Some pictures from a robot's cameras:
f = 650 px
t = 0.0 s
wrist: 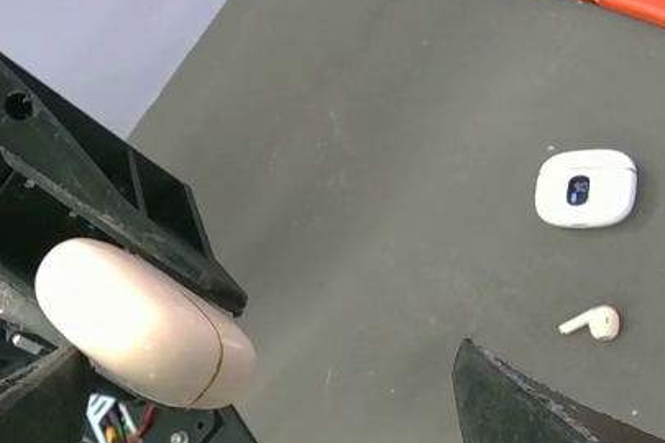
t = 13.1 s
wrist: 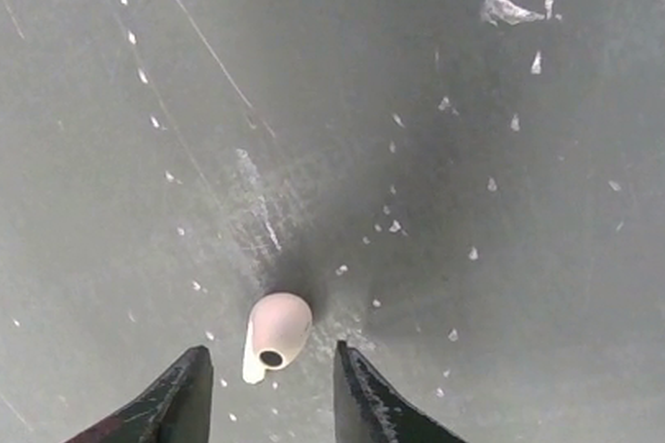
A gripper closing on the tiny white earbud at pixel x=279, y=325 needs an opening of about 0.014 meters.
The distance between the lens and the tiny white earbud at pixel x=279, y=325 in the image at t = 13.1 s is 0.154 meters.
